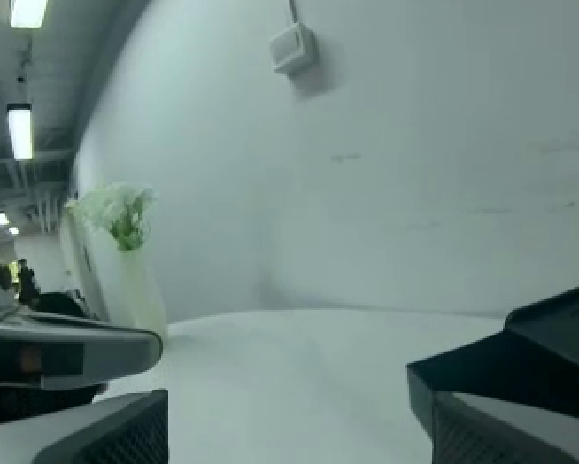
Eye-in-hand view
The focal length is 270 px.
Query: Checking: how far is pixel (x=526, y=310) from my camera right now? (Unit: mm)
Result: Approximately 221 mm.
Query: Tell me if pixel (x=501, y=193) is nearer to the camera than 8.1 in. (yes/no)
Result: no
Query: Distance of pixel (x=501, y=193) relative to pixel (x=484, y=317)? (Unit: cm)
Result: I get 20.7 cm.
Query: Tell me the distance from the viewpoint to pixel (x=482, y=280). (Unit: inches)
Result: I'd say 15.0 in.
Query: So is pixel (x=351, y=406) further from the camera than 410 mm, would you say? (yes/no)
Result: no
